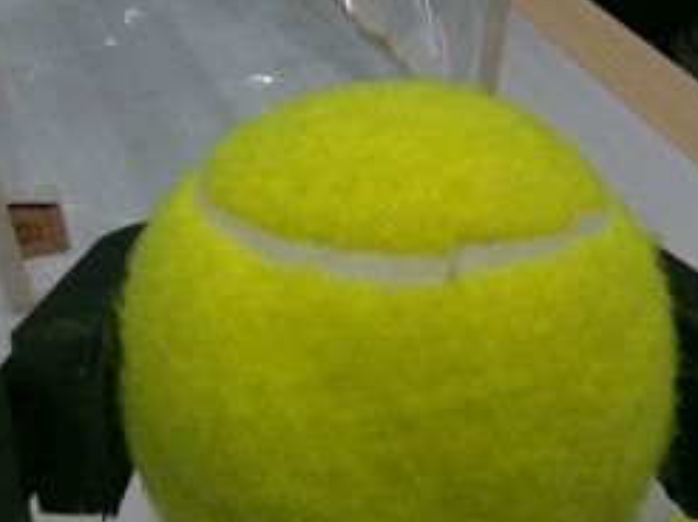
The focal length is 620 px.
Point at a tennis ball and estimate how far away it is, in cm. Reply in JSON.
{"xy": [395, 319], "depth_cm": 5.4}
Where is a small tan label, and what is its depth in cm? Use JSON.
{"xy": [41, 228], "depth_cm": 22.7}
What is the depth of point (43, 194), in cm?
29.5
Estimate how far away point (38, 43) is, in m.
0.364
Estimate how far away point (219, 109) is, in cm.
34.2
